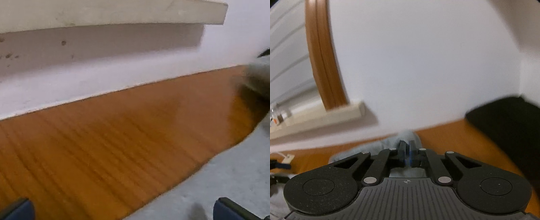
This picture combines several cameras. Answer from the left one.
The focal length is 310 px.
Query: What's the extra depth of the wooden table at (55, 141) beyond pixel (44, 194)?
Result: Roughly 4.8 centimeters.
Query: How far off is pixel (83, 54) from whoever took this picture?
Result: Roughly 27.5 centimeters.
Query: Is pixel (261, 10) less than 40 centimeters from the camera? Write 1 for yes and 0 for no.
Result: 0
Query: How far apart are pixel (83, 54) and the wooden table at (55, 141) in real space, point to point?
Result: Roughly 8.7 centimeters.
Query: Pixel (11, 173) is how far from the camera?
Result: Roughly 19.2 centimeters.
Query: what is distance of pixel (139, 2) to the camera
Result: Roughly 23.8 centimeters.
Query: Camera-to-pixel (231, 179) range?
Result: Roughly 20.9 centimeters.
